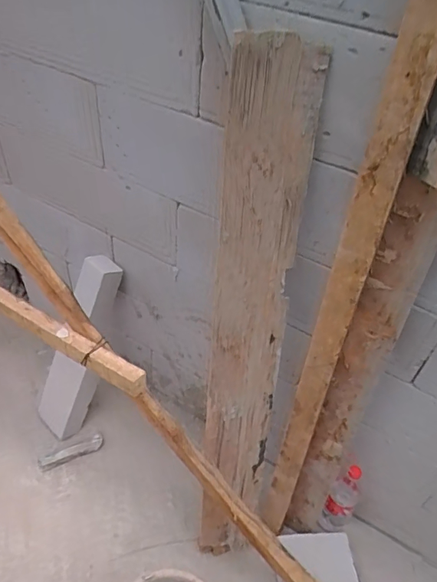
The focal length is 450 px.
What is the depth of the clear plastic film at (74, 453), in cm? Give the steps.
Opposite edges: (38, 465), (104, 439)
Physical size ≈ 21.7 cm
Size in pixels = √((104 − 38)² + (465 − 439)²) = 71 px
Distance = focal length × physical size ÷ size in pixels = 450 × 21.7 ÷ 71 = 137.5 cm
